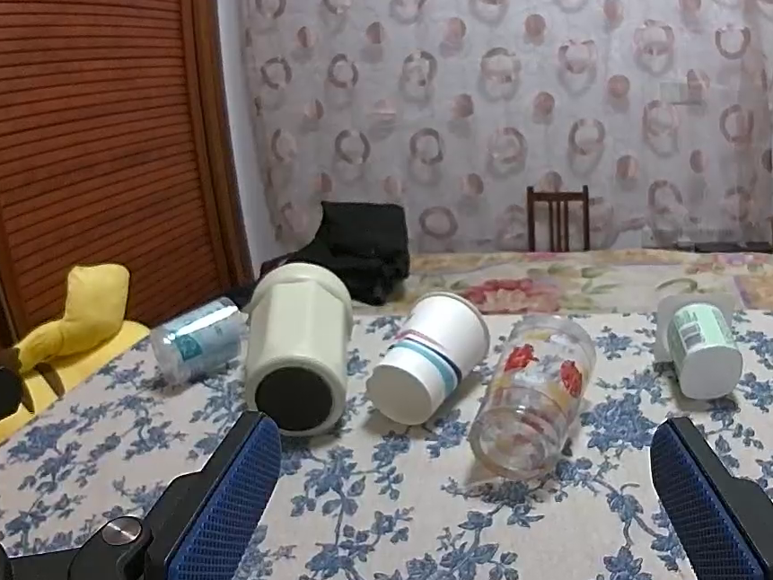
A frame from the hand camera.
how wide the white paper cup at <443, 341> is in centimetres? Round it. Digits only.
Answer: 5
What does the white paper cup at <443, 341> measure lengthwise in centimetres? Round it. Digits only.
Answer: 10
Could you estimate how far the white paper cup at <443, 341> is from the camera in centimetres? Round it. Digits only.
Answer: 37
